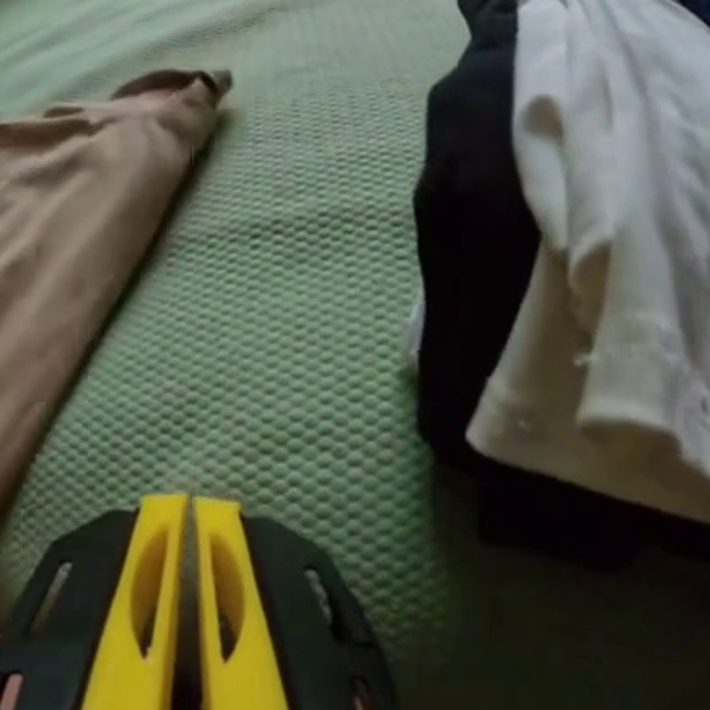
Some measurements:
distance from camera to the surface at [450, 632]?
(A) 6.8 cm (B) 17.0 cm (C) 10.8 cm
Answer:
(B) 17.0 cm
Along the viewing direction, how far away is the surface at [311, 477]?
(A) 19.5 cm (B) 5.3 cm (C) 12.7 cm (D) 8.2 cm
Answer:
(A) 19.5 cm
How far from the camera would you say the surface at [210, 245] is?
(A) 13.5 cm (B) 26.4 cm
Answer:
(B) 26.4 cm
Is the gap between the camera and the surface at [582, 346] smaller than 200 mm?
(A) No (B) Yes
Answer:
(B) Yes
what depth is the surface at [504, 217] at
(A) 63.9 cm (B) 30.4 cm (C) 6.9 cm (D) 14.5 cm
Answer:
(D) 14.5 cm
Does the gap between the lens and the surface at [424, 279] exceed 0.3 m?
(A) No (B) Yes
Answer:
(A) No
